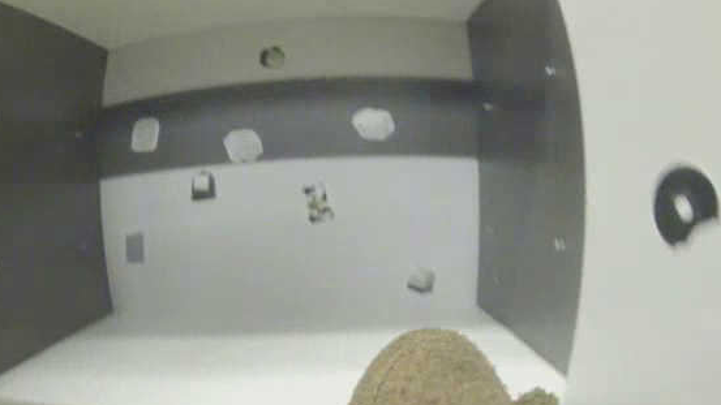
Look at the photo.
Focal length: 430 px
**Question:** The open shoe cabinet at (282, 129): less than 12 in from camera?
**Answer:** no

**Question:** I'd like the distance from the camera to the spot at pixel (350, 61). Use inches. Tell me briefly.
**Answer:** From the viewpoint of this photo, the spot at pixel (350, 61) is 20.4 in away.

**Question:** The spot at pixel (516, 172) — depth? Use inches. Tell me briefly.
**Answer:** The estimated depth of the spot at pixel (516, 172) from the camera is 15.8 in.

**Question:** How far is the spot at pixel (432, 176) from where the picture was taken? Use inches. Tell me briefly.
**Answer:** The range from the camera to the spot at pixel (432, 176) is 20.6 in.

